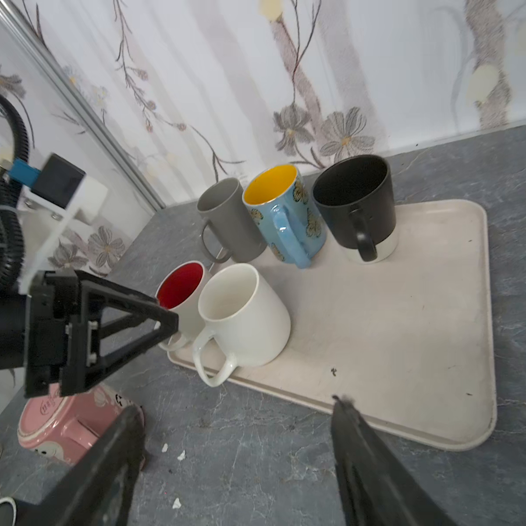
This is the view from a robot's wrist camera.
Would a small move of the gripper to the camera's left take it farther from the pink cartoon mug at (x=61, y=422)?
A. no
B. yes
A. no
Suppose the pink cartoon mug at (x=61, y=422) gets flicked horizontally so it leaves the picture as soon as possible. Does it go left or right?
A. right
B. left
B. left
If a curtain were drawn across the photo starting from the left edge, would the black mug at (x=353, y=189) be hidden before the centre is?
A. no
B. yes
A. no
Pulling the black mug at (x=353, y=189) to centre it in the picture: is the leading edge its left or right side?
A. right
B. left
B. left
